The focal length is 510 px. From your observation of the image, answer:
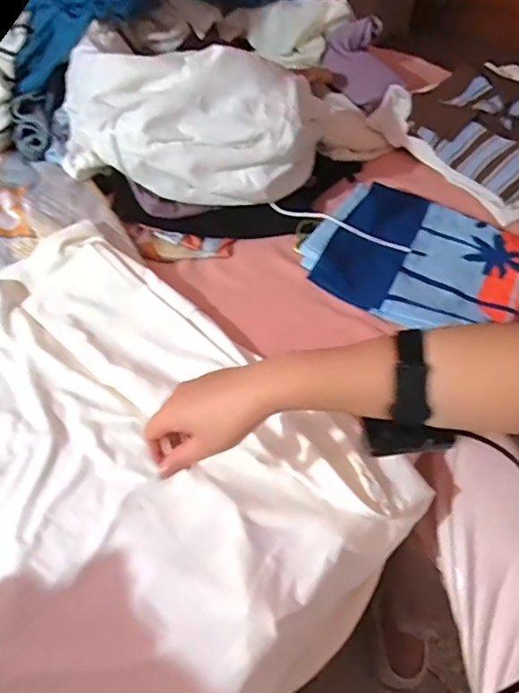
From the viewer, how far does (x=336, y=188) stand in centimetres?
84.1

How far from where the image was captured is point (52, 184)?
2.503 feet

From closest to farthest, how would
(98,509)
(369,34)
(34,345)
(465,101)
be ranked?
(98,509) → (34,345) → (465,101) → (369,34)

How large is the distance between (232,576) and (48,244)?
1.595 ft

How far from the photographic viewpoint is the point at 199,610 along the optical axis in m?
0.457

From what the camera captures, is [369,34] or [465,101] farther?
[369,34]

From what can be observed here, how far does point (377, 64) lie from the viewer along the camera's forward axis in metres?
0.984

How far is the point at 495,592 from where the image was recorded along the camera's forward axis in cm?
52.5

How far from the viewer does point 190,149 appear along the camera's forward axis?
67.9cm

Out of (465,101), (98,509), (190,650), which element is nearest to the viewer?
(190,650)

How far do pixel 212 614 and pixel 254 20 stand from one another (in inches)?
41.58

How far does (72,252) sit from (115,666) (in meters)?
0.484

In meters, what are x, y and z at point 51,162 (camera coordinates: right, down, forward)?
(-0.345, -0.305, 0.851)

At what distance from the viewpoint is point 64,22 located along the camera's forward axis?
85.9cm

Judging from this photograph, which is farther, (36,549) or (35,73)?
(35,73)

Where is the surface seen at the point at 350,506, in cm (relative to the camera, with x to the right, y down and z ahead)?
(9.2, 16.2, 52.1)

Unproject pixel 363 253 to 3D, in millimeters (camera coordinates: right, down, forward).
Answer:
(151, -134, 741)

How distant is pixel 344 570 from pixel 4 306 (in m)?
0.519

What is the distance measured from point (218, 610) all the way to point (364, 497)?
0.180m

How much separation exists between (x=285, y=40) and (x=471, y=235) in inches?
23.23

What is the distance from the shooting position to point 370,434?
1.319 ft

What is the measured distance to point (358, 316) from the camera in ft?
2.238
